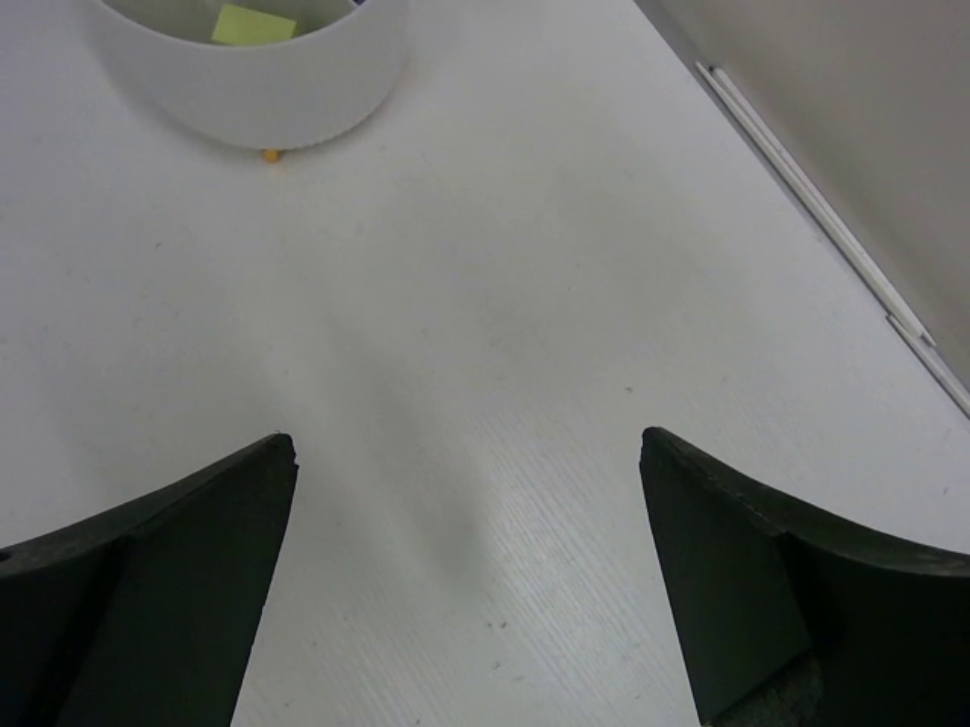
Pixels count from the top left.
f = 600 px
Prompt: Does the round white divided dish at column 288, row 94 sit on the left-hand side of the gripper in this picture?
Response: Yes

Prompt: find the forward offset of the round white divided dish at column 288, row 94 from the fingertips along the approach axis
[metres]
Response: 0.188 m

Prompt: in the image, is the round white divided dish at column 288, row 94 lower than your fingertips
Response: No

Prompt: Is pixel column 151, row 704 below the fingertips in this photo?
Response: Yes

